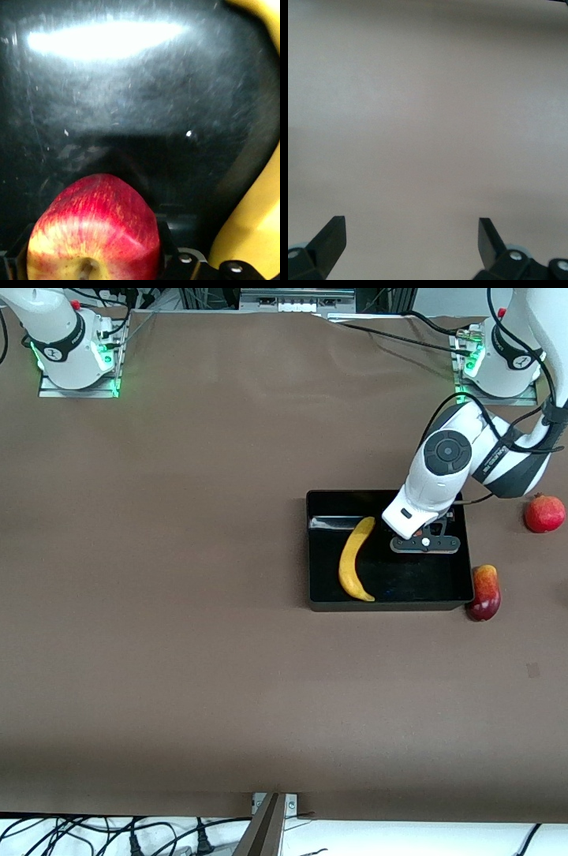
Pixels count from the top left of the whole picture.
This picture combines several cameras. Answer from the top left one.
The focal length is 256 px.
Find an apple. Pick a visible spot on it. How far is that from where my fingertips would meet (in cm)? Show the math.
Where the fingertips would meet: at (98, 233), depth ≈ 16.4 cm
Apple: at (96, 236), depth ≈ 12.0 cm
Ahead = object depth - fingertip depth = 12.0 - 16.4 = -4.4 cm
Right of the fingertips ≈ 0.2 cm
Down from the fingertips ≈ -1.5 cm
Distance = √(ahead² + right² + down²) = √((-4.4)² + 0.2² + (-1.5)²) = 4.7 cm
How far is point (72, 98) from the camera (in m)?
0.17
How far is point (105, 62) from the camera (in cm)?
16.5
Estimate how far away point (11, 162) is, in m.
0.18
